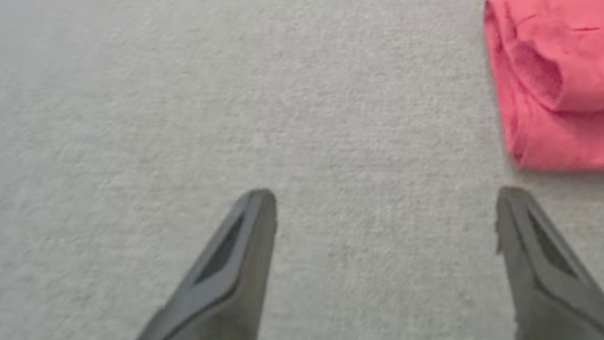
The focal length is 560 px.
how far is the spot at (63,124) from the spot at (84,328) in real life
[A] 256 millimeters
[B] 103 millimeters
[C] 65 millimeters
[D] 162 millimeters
B
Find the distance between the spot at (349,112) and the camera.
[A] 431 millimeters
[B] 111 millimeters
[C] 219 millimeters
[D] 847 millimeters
C
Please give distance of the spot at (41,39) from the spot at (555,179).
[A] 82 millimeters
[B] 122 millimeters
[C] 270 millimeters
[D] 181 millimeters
C
